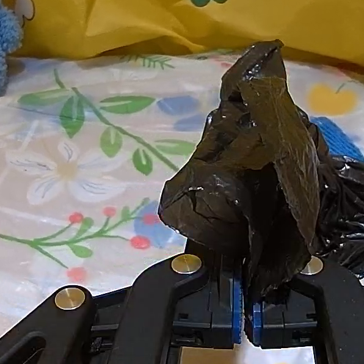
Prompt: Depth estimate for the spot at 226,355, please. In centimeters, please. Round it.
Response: Around 20 centimeters.

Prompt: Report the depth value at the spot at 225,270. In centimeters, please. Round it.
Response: Around 9 centimeters.

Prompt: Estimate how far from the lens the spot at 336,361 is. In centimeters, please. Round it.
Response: Around 6 centimeters.

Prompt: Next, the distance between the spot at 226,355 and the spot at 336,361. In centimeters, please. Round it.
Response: Around 16 centimeters.

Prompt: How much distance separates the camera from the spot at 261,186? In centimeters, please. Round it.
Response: Around 9 centimeters.

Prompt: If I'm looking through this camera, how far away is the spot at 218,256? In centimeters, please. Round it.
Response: Around 9 centimeters.

